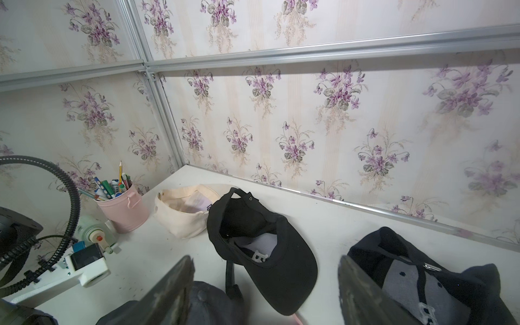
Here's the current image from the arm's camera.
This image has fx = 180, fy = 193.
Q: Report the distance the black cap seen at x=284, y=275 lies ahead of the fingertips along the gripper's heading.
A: In the gripper's forward direction, the gap from the tips to the black cap seen at x=284, y=275 measures 16.8 centimeters.
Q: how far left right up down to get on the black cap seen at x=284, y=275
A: To point right at the black cap seen at x=284, y=275, I need to shift 4.3 centimeters to the right and 26.4 centimeters down.
